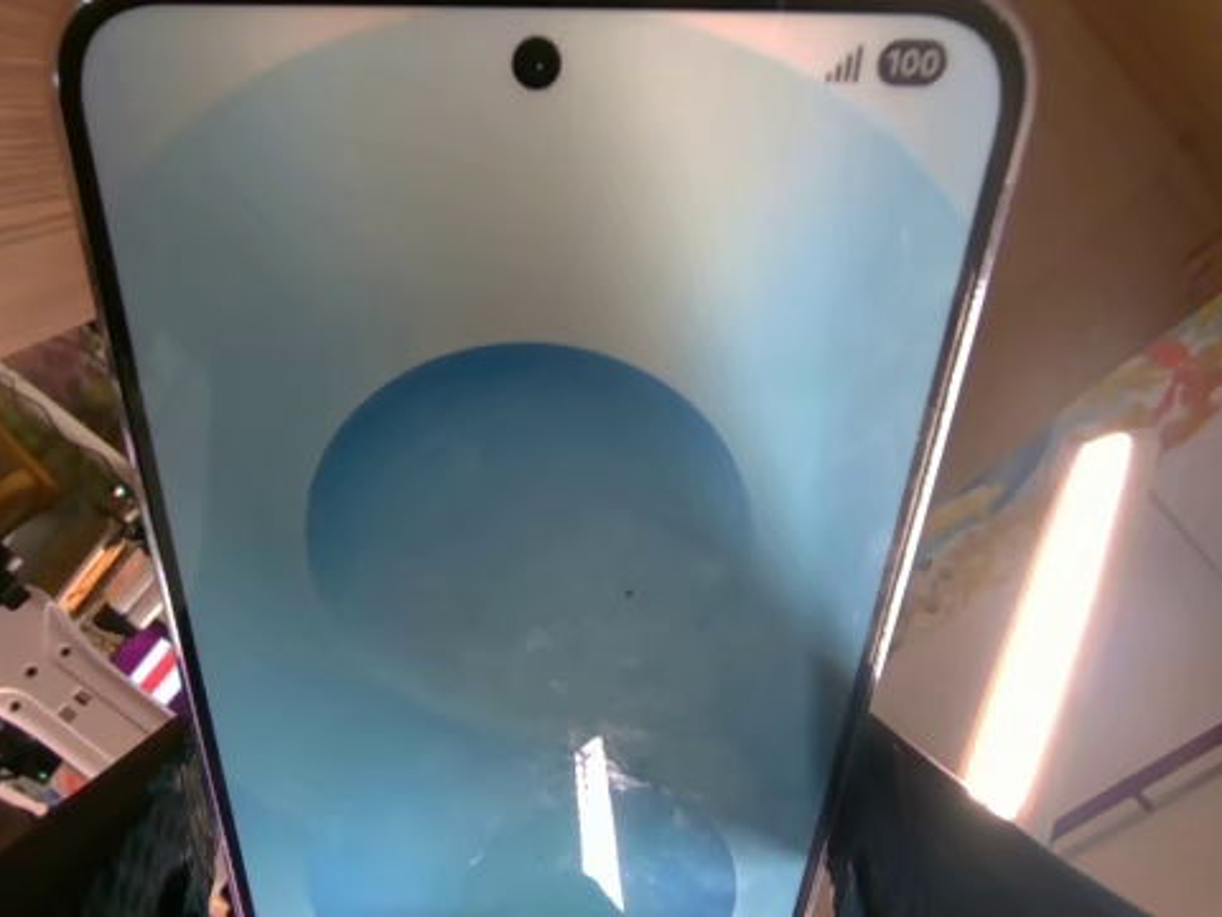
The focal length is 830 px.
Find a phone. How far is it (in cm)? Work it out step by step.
Position in the image: (540, 258)
Edge pixels: (134, 460), (931, 458)
Size in pixels = √((931 − 134)² + (460 − 458)²) = 797 px
Physical size ≈ 7.5 cm
Depth = focal length × physical size / size in pixels = 830 × 7.5 / 797 = 7.8 cm
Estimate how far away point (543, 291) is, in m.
0.072
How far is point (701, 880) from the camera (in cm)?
9.8
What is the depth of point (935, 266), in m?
0.069
